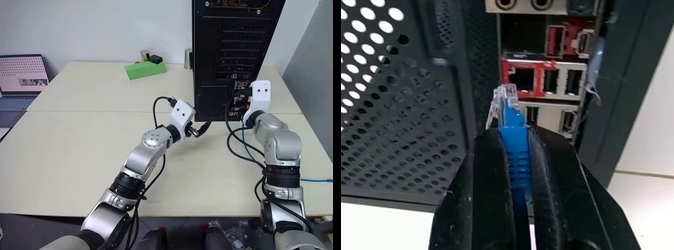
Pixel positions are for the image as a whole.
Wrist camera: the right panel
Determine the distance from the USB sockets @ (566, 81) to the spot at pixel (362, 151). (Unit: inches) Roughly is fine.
5 inches.

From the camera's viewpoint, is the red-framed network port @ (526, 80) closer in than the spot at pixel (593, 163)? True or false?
True.

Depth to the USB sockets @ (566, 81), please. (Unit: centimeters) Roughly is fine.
14 centimeters.

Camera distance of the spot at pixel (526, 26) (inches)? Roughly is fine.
5 inches.

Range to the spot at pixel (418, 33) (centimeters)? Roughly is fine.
12 centimeters.

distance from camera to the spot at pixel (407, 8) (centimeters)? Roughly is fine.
11 centimeters.

